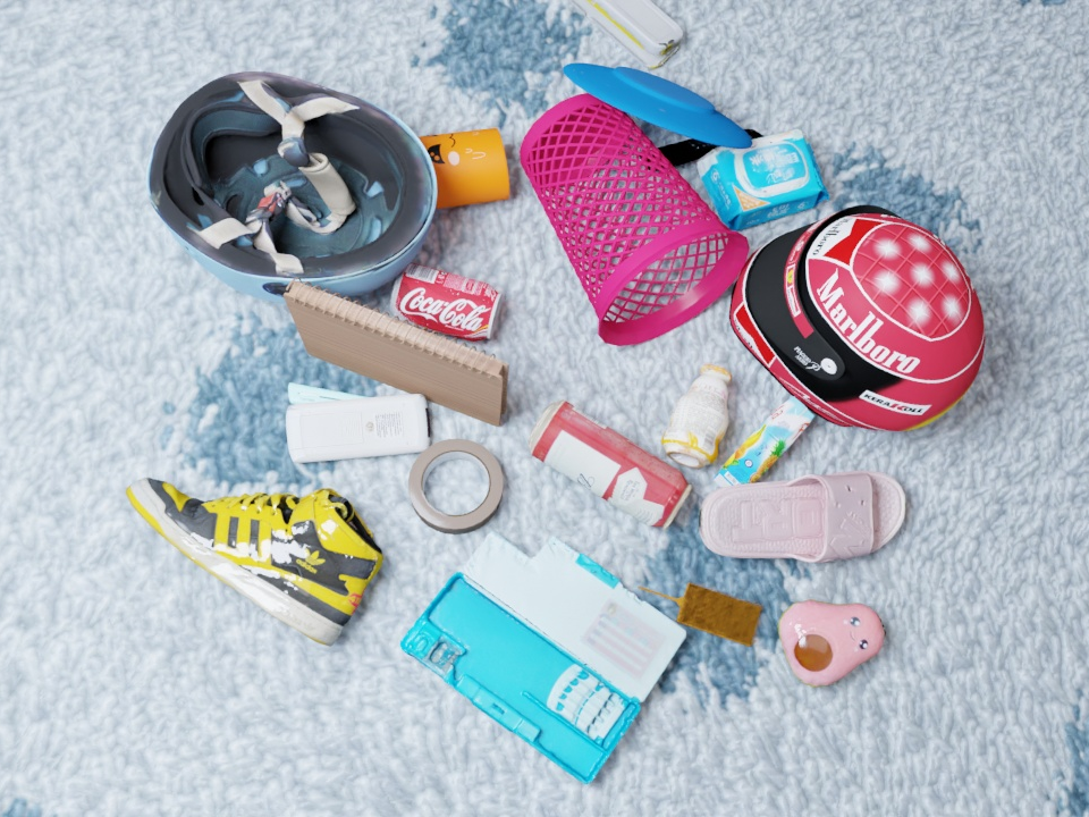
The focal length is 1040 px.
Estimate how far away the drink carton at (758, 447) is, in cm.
113.2
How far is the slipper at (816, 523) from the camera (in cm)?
108.8
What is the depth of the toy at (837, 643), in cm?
108.0
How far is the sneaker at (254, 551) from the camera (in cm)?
98.3
